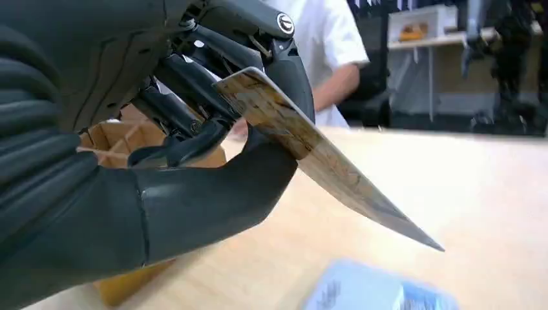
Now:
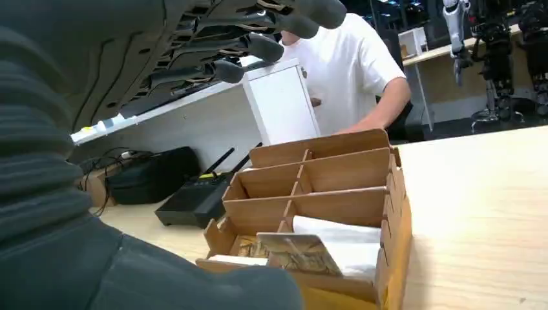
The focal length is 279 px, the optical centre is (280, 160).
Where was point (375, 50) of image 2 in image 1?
[342, 21]
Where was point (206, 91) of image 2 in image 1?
hidden
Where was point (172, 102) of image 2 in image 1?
hidden
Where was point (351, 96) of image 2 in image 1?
[311, 67]
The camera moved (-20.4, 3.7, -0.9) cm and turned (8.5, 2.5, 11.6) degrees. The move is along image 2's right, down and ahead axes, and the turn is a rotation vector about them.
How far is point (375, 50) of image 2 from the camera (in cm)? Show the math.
In image 1: (342, 21)
Lens distortion: small
With the camera's turn undone = (342, 21) rotated by (-8.5, -2.5, -11.6) degrees = (303, 62)
Disparity in x = 303 - 375 = -72 px
Pixels from centre = 303 - 280 = 23 px
Depth = (focal length * move right - pixels from centre * move ahead) / disparity = (279 * (-20.4) - 23 * (-0.9)) / (-72) = (-5691.6 - (-20.7)) / (-72) = -5670.9 / (-72) = 78.8 cm
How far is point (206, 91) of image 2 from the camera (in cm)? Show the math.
In image 1: hidden, so can't triangulate
Estimated depth: about 54.3 cm
